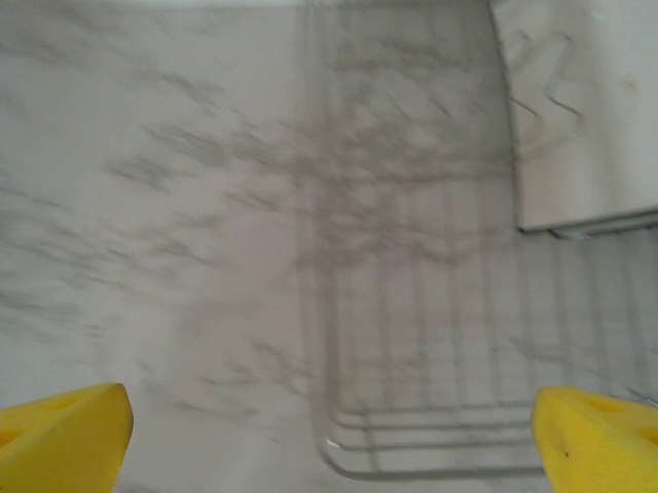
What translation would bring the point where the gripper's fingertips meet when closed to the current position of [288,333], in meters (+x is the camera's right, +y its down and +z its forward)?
(-0.036, 0.038, 0.267)

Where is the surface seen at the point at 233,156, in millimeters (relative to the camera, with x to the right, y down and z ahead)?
(-89, -88, 380)

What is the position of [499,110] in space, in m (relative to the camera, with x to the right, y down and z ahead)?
(0.162, -0.133, 0.383)

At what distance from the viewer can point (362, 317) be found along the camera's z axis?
1.185 ft

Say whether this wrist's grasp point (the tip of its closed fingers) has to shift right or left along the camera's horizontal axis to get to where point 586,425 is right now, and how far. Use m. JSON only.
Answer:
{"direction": "right", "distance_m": 0.048}

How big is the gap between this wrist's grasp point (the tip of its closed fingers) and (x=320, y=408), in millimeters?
278

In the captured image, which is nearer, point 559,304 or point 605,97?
point 605,97

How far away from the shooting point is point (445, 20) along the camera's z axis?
15.54 inches

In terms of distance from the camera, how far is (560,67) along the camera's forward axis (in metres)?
0.304

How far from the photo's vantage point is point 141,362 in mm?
357

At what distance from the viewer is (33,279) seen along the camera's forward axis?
0.366 meters

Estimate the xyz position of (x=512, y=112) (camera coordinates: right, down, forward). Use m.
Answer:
(0.160, -0.119, 0.349)

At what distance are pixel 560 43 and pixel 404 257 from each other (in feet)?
0.674

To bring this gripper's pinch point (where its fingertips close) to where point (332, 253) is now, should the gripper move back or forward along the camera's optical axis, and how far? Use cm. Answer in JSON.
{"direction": "forward", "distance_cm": 27.6}

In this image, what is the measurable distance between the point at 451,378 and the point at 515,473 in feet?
0.315

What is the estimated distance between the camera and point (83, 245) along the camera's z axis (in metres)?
0.370

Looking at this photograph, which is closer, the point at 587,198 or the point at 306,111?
the point at 587,198

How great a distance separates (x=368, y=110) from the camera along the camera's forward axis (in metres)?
0.385

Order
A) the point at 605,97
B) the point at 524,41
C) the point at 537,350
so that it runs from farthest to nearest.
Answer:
the point at 537,350 → the point at 524,41 → the point at 605,97

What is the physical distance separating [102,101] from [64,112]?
38 mm

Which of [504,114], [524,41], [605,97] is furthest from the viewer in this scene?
[504,114]

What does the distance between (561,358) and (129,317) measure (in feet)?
1.273

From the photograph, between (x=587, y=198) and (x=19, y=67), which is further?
(x=19, y=67)

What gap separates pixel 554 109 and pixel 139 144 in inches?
14.27

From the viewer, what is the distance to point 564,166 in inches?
12.17

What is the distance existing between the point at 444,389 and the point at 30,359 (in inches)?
14.51

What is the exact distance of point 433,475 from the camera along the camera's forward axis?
34.5 centimetres
